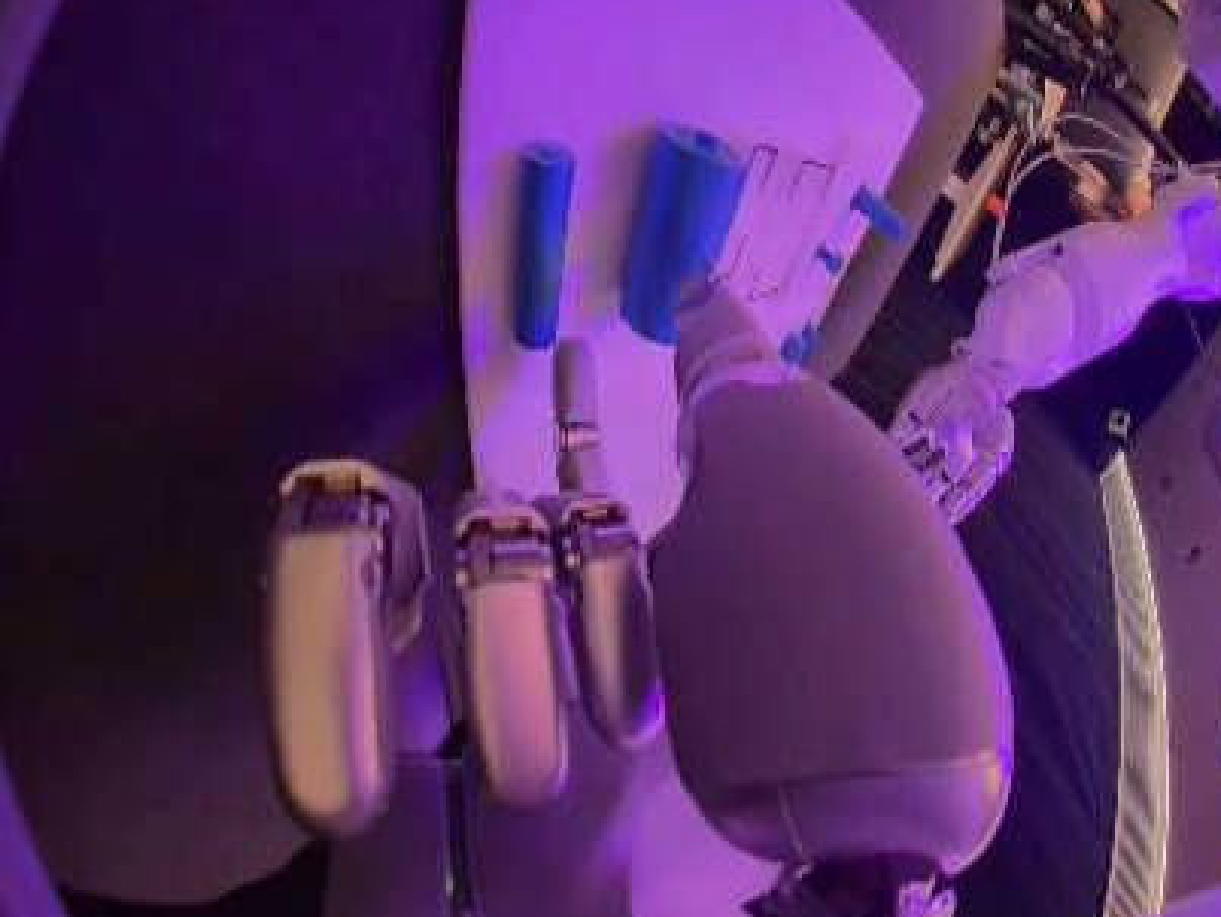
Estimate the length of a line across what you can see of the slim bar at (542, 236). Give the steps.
Physical size ≈ 5.2 cm
Opposite edges: (535, 348), (548, 148)
Size in pixels = √((548 - 535)² + (348 - 148)²) = 200 px
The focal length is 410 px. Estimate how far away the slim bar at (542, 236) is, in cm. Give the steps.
Depth = focal length · physical size / size in pixels = 410 · 5.2 / 200 = 10.7 cm
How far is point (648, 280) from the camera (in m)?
0.14
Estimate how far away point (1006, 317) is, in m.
0.30
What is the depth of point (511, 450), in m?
0.17
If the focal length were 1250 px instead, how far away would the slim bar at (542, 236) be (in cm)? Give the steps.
Depth = focal length · physical size / size in pixels = 1250 · 5.2 / 200 = 32.5 cm
